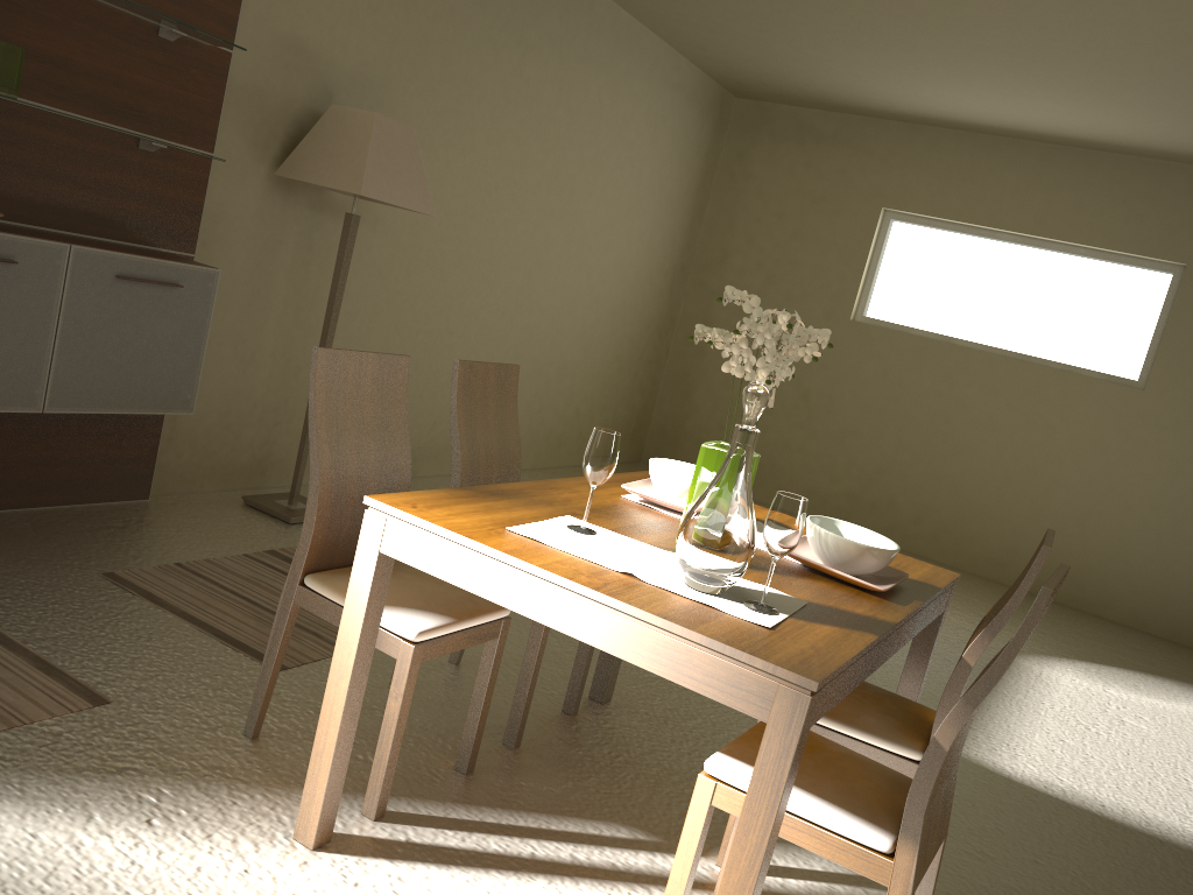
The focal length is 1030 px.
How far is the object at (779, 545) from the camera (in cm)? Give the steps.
Opposite edges: (795, 493), (757, 611)
True size ≈ 24.2 cm
Size in pixels = √((795 − 757)² + (611 − 493)²) = 124 px
Depth = focal length × true size ÷ size in pixels = 1030 × 24.2 ÷ 124 = 201.0 cm
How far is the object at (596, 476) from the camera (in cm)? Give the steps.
Opposite edges: (606, 429), (584, 533)
True size ≈ 23.7 cm
Size in pixels = √((606 − 584)² + (533 − 429)²) = 106 px
Depth = focal length × true size ÷ size in pixels = 1030 × 23.7 ÷ 106 = 230.3 cm
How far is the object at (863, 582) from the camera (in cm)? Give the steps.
Opposite edges: (795, 548), (897, 584)
True size ≈ 26.7 cm
Size in pixels = √((897 − 795)² + (584 − 548)²) = 108 px
Depth = focal length × true size ÷ size in pixels = 1030 × 26.7 ÷ 108 = 254.6 cm
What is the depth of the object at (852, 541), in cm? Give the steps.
Opposite edges: (807, 517), (897, 553)
True size ≈ 23.7 cm
Size in pixels = √((897 − 807)² + (553 − 517)²) = 97 px
Depth = focal length × true size ÷ size in pixels = 1030 × 23.7 ÷ 97 = 251.7 cm
